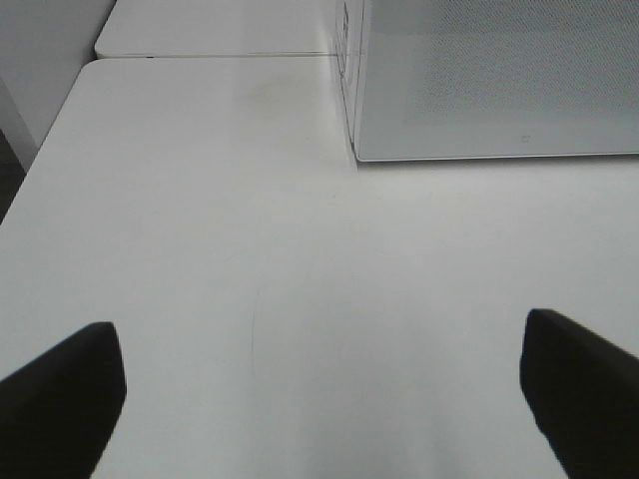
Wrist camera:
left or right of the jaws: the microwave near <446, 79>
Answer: From what I can see, right.
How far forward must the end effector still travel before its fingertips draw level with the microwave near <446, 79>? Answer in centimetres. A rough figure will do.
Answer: Around 38cm forward.
